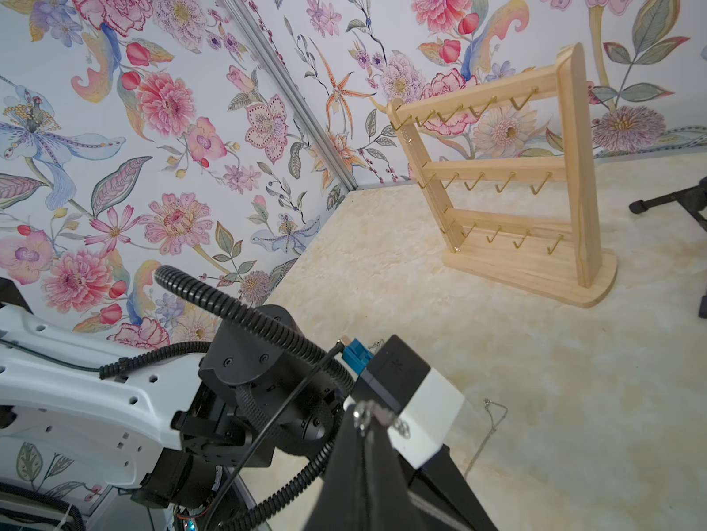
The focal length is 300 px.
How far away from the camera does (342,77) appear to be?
2.424 ft

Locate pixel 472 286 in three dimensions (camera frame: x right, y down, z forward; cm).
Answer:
(19.9, 3.1, 48.9)

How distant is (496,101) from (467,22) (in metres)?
0.313

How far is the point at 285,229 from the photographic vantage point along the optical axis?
92.7 cm

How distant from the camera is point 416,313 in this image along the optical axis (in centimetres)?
52.0

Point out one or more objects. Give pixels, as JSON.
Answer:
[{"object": "light-wood jewelry display stand", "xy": [511, 184]}]

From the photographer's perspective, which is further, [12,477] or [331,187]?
[331,187]

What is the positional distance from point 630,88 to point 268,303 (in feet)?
2.782

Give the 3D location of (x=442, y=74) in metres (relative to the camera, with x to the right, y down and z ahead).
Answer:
(0.182, -0.363, 0.586)

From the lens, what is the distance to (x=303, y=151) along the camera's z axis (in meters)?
0.934

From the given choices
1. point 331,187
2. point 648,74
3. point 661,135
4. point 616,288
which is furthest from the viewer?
point 331,187

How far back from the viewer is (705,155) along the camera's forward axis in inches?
15.70

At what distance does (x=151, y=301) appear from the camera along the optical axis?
0.725m

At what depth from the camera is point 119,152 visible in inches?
25.73

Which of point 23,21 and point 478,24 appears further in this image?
point 23,21

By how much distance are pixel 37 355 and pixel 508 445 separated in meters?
0.440

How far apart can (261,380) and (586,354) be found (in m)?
0.366

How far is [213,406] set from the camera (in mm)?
241
